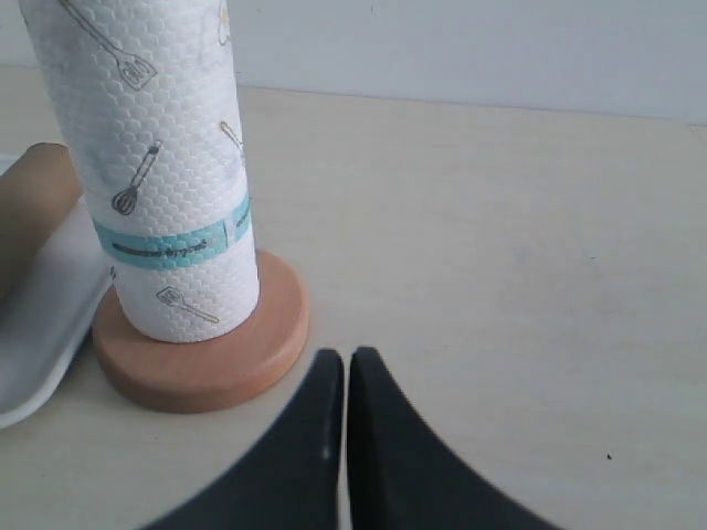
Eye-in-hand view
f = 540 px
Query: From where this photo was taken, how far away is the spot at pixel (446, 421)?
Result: 11.9 inches
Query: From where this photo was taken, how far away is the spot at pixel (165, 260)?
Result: 10.3 inches
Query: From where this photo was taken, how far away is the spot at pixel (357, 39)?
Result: 24.0 inches
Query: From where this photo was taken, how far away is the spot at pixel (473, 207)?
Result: 18.6 inches
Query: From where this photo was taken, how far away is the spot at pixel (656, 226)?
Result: 18.1 inches
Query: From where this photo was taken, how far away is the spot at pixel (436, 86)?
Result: 25.0 inches
